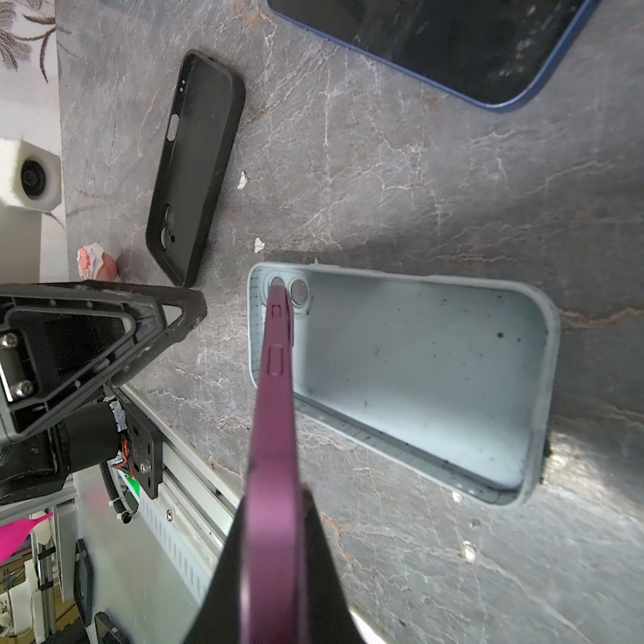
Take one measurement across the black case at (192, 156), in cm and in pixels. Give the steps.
Physical span ≈ 15.3 cm
Opposite edges: (162, 269), (217, 63)
Apparent span = sqrt((217 - 162)^2 + (269 - 63)^2) = 213 px
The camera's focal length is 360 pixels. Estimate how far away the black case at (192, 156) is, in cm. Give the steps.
Distance = focal length * physical span / apparent span = 360 * 15.3 / 213 = 25.9 cm
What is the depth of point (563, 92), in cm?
11.0
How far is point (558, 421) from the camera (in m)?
0.12
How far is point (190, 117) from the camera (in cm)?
26.8
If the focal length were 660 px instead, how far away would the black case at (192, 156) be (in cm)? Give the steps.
Distance = focal length * physical span / apparent span = 660 * 15.3 / 213 = 47.4 cm
